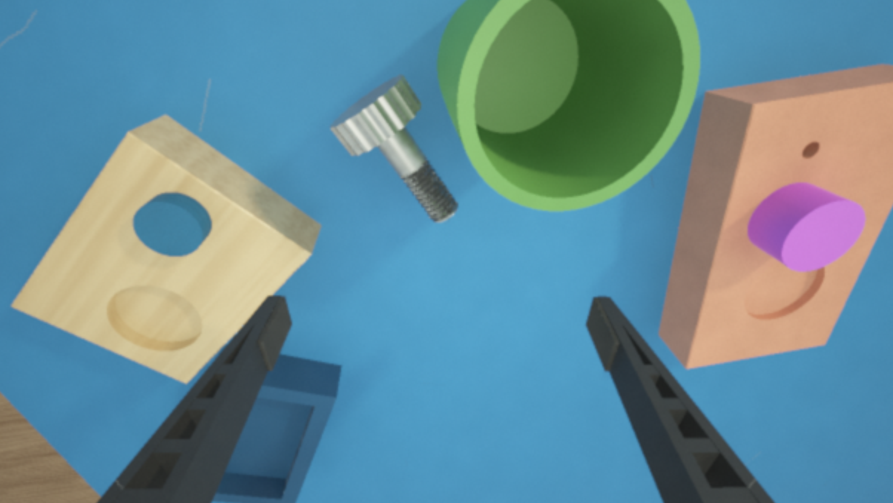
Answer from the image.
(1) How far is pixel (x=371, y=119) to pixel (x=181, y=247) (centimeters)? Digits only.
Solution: 7.4
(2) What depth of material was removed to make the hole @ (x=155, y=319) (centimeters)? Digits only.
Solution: 0.5
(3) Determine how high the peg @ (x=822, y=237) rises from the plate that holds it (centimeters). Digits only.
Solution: 1.6
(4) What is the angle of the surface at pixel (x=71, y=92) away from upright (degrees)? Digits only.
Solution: 90
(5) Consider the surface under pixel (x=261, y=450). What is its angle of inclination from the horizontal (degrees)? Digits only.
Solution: 0
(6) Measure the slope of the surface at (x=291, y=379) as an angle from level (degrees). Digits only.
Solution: 90
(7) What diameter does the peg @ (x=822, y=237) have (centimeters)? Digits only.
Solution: 2.9
